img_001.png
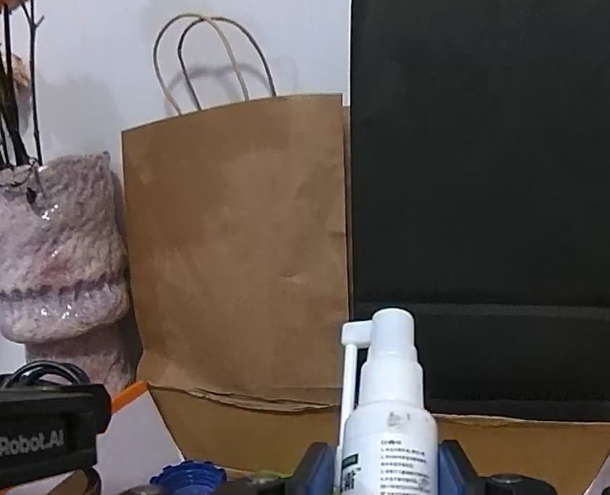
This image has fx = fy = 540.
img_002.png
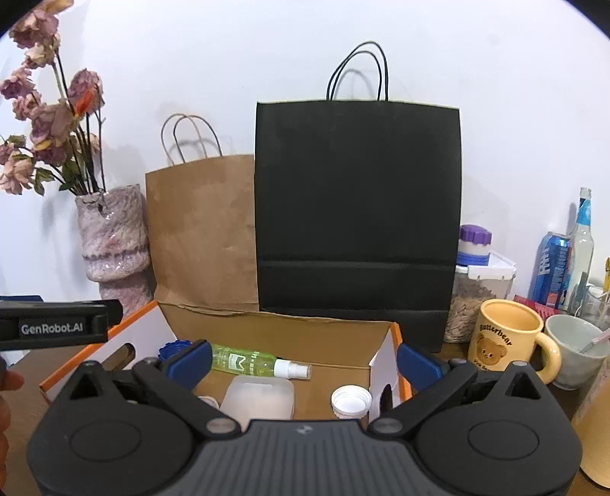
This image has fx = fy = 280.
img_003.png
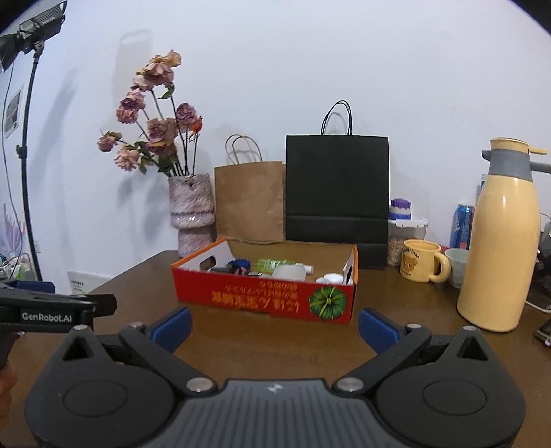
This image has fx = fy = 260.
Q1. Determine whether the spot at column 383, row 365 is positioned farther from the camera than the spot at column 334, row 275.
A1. no

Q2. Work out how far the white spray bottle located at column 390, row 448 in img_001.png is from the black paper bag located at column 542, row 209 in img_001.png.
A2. 21.9 cm

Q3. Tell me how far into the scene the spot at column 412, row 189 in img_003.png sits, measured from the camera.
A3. 64.7 cm

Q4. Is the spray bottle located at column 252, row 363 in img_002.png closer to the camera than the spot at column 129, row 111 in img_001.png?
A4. yes

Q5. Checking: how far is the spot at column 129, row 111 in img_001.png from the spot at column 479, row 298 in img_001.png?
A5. 36.7 cm

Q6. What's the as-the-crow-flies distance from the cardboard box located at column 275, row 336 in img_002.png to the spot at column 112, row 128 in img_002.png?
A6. 51.6 cm

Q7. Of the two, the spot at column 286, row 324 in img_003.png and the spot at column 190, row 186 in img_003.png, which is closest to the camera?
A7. the spot at column 286, row 324 in img_003.png

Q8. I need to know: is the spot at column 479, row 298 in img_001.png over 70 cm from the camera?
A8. no

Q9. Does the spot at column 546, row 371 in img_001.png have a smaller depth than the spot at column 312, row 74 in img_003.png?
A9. yes

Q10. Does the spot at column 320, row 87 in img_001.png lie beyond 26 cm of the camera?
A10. yes

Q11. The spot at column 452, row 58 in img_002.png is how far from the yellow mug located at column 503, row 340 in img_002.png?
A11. 43.9 cm

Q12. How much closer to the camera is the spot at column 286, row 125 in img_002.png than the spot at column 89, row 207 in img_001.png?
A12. 12.5 cm

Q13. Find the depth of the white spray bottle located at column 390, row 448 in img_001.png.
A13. 12.6 cm

